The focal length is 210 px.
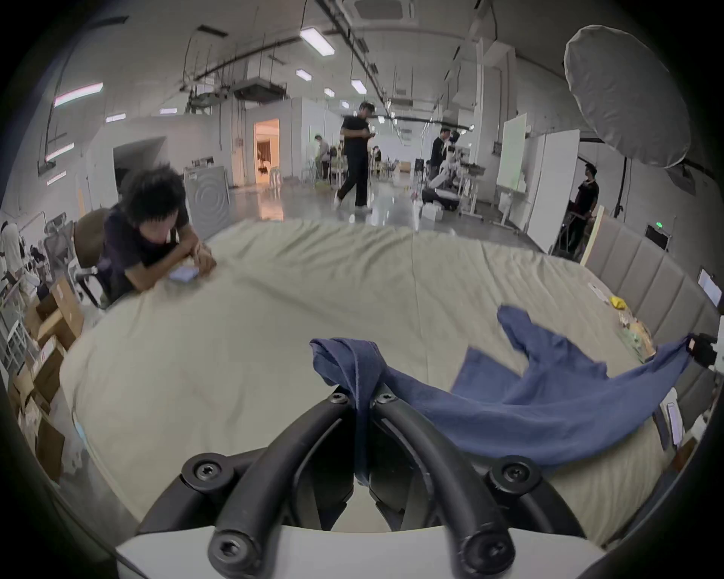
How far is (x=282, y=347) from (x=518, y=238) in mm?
3690

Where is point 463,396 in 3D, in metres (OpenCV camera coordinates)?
(0.155, 0.163, 0.281)

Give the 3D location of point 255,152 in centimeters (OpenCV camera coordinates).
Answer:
(-353.0, -455.1, 558.4)

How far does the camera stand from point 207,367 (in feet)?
0.96

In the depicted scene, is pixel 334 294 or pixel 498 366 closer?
pixel 498 366

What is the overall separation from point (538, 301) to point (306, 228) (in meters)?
0.91

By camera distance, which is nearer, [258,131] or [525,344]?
[525,344]

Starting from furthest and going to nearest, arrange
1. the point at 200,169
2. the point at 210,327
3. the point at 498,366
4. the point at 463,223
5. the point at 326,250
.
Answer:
1. the point at 463,223
2. the point at 200,169
3. the point at 326,250
4. the point at 210,327
5. the point at 498,366

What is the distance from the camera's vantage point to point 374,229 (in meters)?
0.90

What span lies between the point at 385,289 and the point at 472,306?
219 millimetres

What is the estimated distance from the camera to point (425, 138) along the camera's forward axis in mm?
5481

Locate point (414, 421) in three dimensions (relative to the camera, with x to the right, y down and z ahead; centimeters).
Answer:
(2.0, 4.9, 6.9)

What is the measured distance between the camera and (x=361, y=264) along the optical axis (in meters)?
0.62

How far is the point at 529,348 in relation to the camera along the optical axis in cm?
34.8

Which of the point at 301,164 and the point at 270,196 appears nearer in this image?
the point at 270,196

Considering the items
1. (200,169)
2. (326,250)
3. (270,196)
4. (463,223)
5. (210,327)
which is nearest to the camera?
(210,327)

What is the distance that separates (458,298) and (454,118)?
7.56 m

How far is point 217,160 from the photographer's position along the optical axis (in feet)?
16.56

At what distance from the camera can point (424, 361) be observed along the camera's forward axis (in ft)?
1.12

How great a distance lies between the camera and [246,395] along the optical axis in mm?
265

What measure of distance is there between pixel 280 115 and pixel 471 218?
21.147 ft

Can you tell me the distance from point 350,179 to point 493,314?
10.337 feet

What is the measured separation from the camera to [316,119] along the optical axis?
17.834 feet
